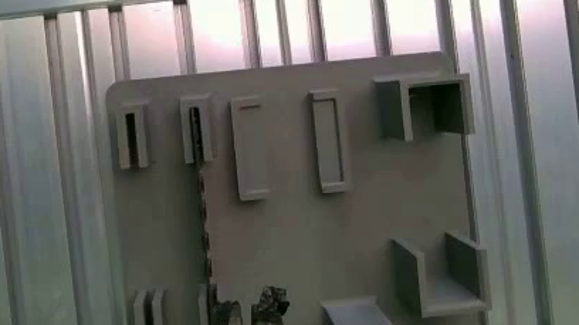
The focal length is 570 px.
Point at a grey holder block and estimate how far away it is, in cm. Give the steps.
Pixel: (453, 291)
Edges: (394, 280), (485, 270)
Apparent size = √((485 − 394)² + (280 − 270)²) = 92 px
Actual size ≈ 4.9 cm
Distance from the camera = focal length × actual size ÷ apparent size = 570 × 4.9 ÷ 92 = 30.4 cm
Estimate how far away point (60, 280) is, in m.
0.337
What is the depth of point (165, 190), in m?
0.333
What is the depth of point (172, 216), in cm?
33.3
